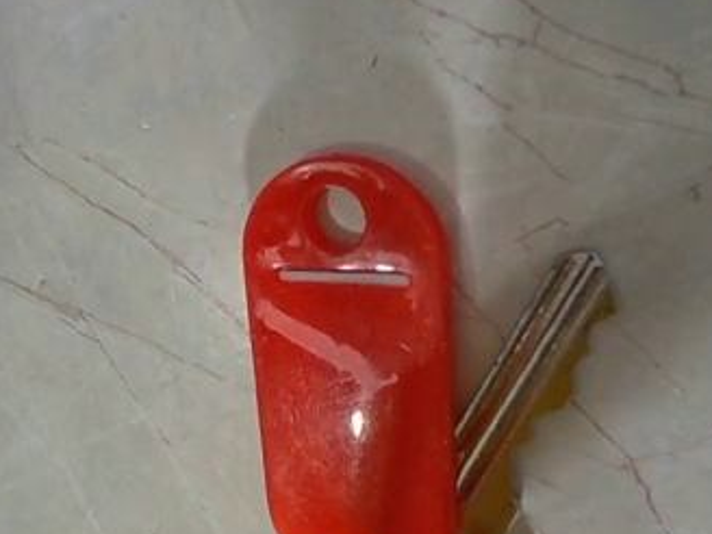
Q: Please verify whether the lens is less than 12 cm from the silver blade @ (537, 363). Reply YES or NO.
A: YES
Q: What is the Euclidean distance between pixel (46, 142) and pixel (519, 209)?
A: 5.3 cm
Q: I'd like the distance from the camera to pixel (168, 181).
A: 9.2 cm
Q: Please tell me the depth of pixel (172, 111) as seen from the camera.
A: 9.0 cm
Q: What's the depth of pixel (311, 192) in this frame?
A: 8.3 cm
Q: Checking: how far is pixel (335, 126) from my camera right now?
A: 8.3 cm
